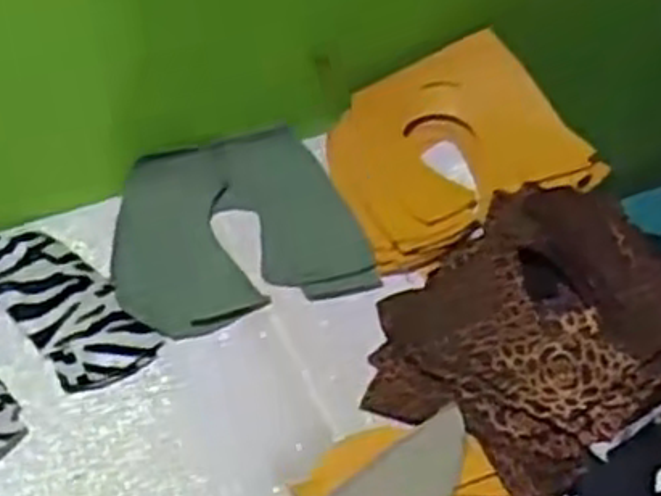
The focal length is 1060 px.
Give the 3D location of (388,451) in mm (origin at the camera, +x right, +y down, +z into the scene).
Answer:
(34, 119, 618)

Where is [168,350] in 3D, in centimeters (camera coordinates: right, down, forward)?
(-10.3, 6.5, 66.3)

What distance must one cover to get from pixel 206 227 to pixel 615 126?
436 mm

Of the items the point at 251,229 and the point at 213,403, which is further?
the point at 251,229

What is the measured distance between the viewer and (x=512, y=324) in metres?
0.647

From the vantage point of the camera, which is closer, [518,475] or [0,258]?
[518,475]

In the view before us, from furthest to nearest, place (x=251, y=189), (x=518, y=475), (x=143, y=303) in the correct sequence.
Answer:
(x=251, y=189)
(x=143, y=303)
(x=518, y=475)

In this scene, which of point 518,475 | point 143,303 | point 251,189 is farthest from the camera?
point 251,189

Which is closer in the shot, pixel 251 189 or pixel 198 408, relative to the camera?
pixel 198 408

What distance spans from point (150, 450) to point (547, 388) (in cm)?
23.6

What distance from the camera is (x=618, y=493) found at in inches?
23.69

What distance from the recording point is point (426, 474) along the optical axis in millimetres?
611

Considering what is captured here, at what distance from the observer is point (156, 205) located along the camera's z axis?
0.730 m

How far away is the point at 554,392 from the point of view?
610 mm

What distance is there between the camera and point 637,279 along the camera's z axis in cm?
67.1

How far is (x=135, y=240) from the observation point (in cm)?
71.1

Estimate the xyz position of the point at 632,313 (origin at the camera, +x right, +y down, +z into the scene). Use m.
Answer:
(0.184, 0.040, 0.661)

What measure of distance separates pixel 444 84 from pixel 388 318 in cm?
18.5

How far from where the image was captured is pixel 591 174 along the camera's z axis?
0.733m

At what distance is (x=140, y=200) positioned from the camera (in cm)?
73.3

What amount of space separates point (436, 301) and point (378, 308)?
38 millimetres

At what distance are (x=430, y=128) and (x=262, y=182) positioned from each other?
12.5 centimetres
